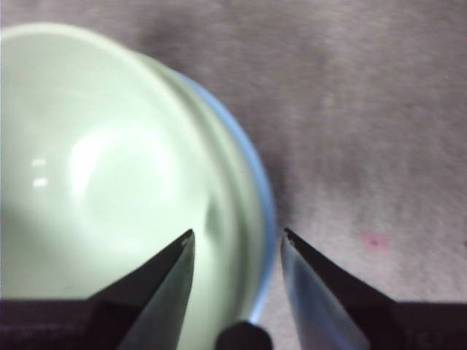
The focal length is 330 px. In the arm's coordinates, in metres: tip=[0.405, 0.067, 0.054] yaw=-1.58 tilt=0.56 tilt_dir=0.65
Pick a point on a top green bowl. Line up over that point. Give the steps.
Top green bowl: at (94, 168)
Going straight down, the gripper lands at: (239, 237)
Error right in the image ≈ -0.089 m
Error up in the image ≈ 0.030 m
Image right, in the arm's axes = (cos(yaw), sin(yaw)) = (cos(-1.58), sin(-1.58)) = (-0.009, -1.000)
Image up, in the arm's axes = (-sin(yaw), cos(yaw)) = (1.000, -0.009)
Move = error right × image right + error up × image up = -0.089 × (-0.009, -1.000) + 0.030 × (1.000, -0.009) = (0.031, 0.089) m
New position = tip + move = (0.405, 0.067) + (0.031, 0.089) = (0.436, 0.156) m
Distance to move = √(0.031² + 0.089²) = 0.094 m
Lined up already (within 0.02 m)? 0.094 ≥ 0.02, so no
